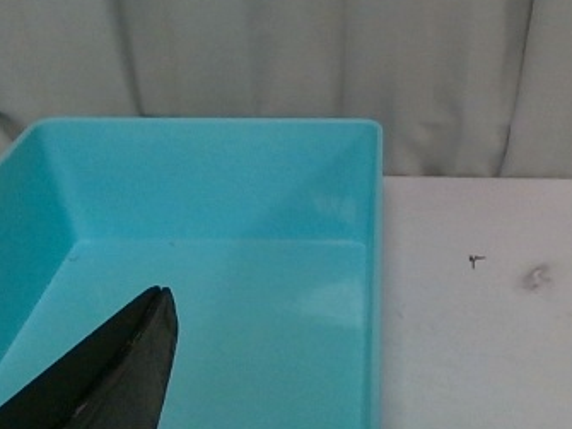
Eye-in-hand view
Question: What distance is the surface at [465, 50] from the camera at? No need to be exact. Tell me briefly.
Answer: The depth is 489 mm.

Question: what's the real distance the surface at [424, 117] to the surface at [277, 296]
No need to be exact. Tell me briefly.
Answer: Close to 187 mm.

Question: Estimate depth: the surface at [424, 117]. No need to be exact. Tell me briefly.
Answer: Its depth is about 538 mm.

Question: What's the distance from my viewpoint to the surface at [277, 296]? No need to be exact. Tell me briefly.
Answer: It's roughly 478 mm from the lens.

